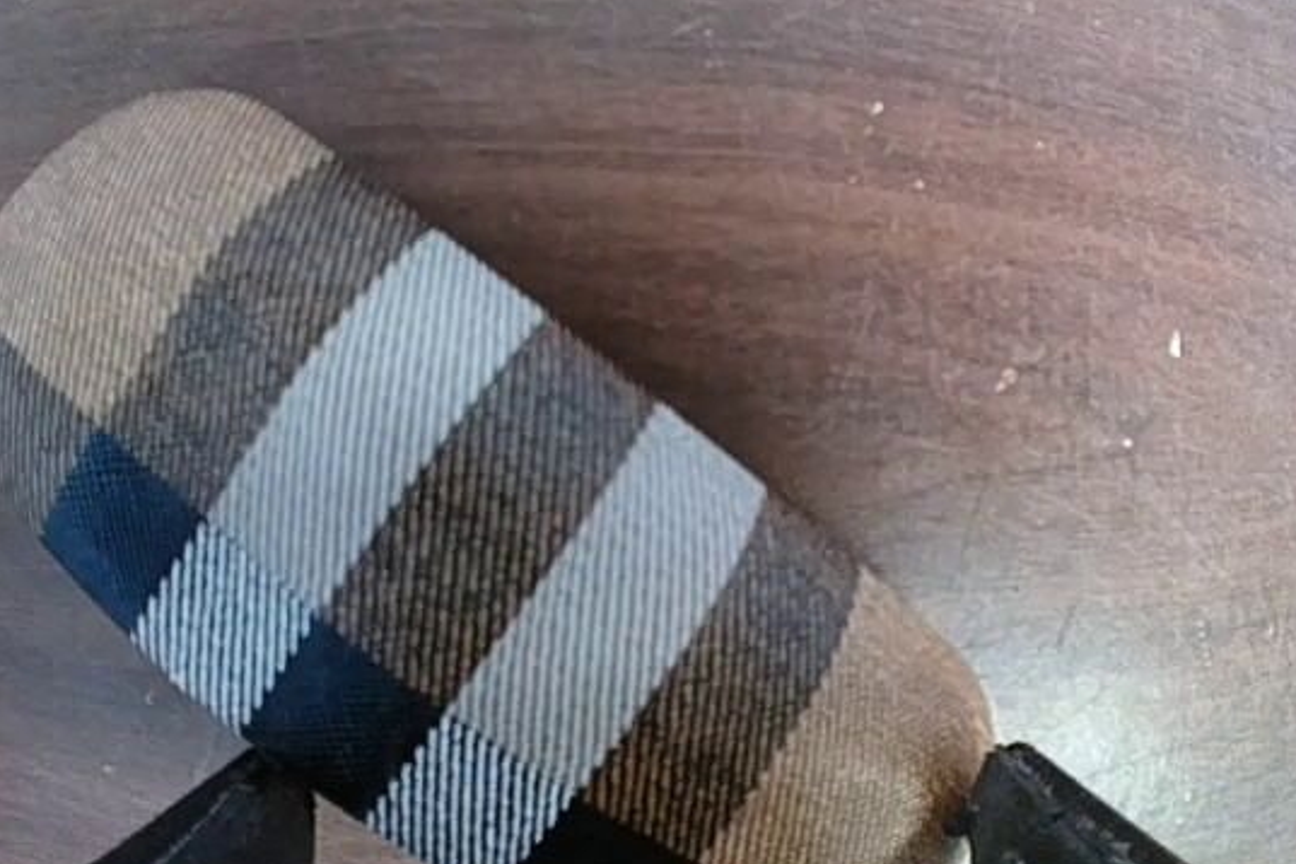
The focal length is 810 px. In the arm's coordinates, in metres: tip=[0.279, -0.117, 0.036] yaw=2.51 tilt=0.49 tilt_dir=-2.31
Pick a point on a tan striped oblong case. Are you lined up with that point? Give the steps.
Tan striped oblong case: at (450, 568)
Where the gripper would land: (642, 802)
Error right in the image ≈ -0.020 m
Error up in the image ≈ 0.032 m
Image right, in the arm's axes = (cos(yaw), sin(yaw)) = (cos(2.51), sin(2.51)) = (-0.807, 0.590)
Image up, in the arm's axes = (-sin(yaw), cos(yaw)) = (-0.590, -0.807)
Move = error right × image right + error up × image up = -0.020 × (-0.807, 0.590) + 0.032 × (-0.590, -0.807) = (-0.003, -0.038) m
Target = tip + move = (0.279, -0.117) + (-0.003, -0.038) = (0.276, -0.155) m
Distance to move = √((-0.003)² + (-0.038)²) = 0.038 m
Lined up (within 0.02 m)? 0.038 ≥ 0.02, so no
